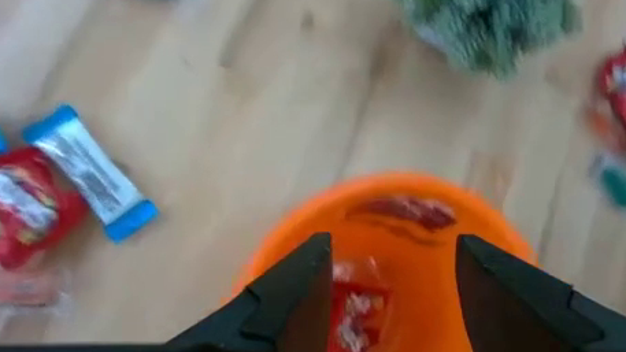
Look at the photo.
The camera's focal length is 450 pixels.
From the lens, the orange bowl at (447,334) is about 28.7 centimeters away.
Of point (6,263) and point (302,74), the one farther from the camera is point (302,74).
The distance from the camera to the red packet at (355,319) is 31.5 centimeters.
Of point (554,148) and point (108,154), nearest the camera position is point (108,154).
The camera sees point (17,304) at a depth of 29.8 centimeters.
From where the picture was taken, point (525,85) is about 38.8 centimeters away.
